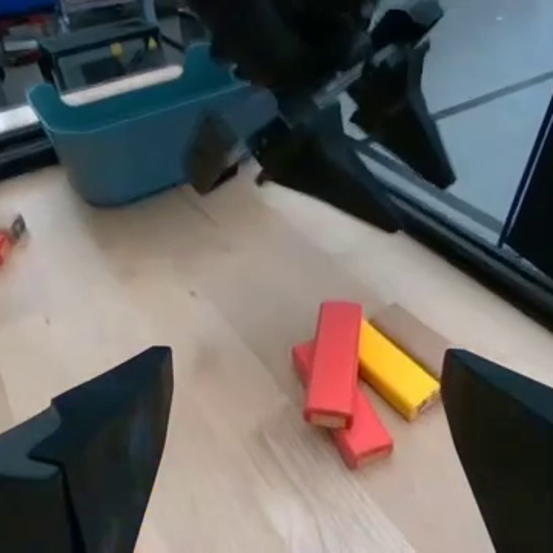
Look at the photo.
> width of the red block at (x=331, y=390) in inches?
0.9 inches.
> how wide the yellow block at (x=392, y=374) is in inches?
1.0 inches.
> Could you work out the distance between the yellow block at (x=392, y=374) and the red block at (x=331, y=390) in inches?
1.7 inches.
> Work out how long the yellow block at (x=392, y=374) is. Answer in inches.
1.9 inches.
> Could you estimate how far the yellow block at (x=392, y=374) is from the camera in inches?
10.7 inches.
